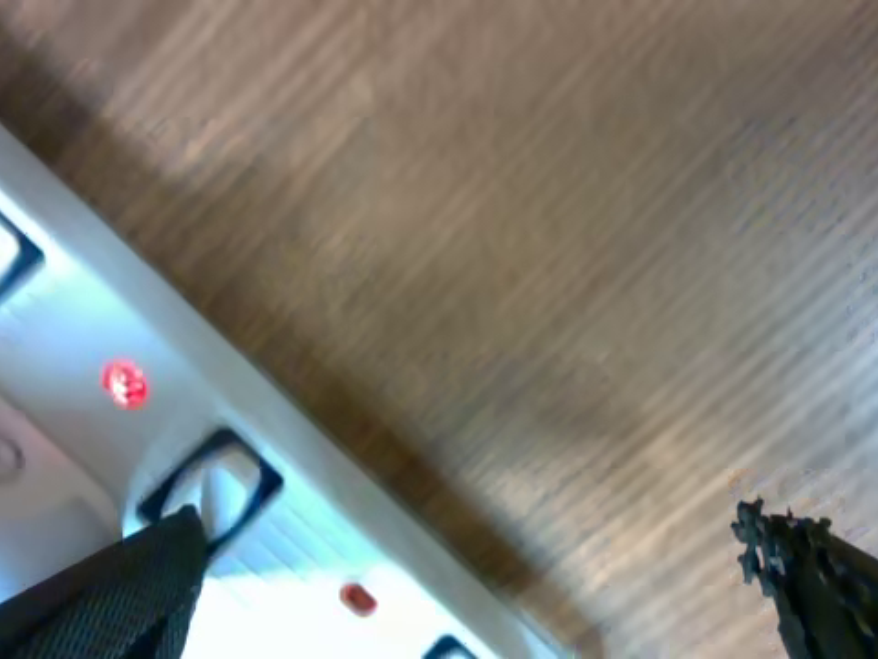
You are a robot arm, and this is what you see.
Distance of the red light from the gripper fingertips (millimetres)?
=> About 65 mm
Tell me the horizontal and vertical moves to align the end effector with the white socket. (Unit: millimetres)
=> Left 61 mm; up 23 mm
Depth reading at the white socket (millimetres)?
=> About 79 mm
